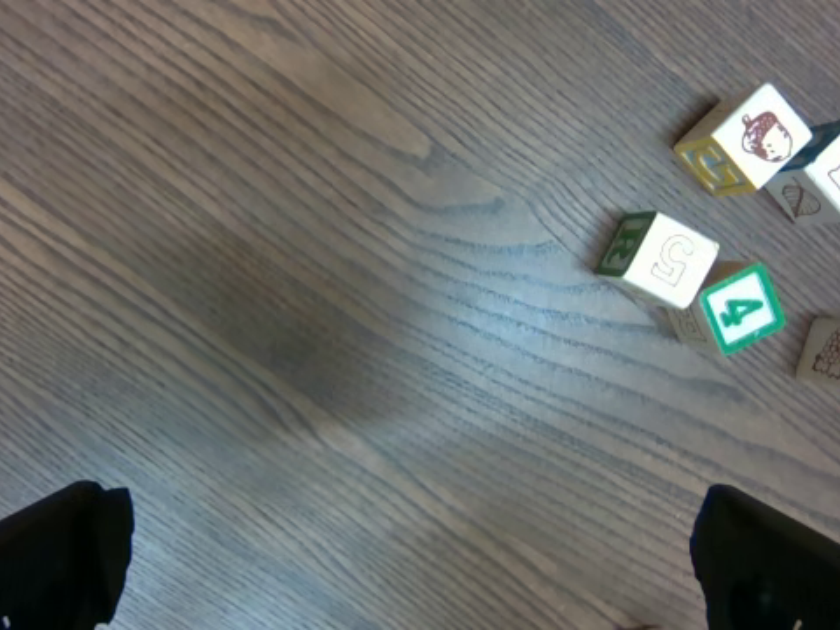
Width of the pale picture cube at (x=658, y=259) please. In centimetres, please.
3.9 centimetres
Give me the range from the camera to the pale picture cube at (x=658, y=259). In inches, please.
8.9 inches
